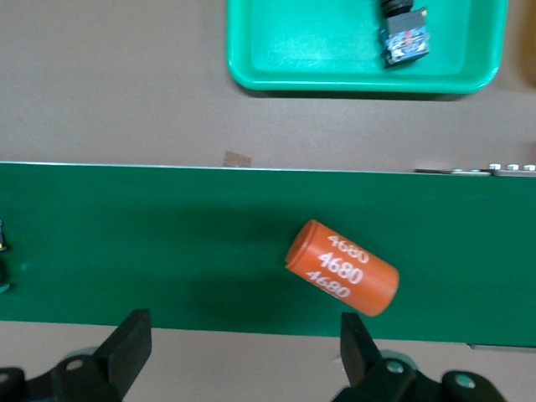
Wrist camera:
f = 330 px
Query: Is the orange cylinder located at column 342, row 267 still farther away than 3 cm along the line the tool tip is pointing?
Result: yes
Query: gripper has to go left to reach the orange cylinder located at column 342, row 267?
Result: no
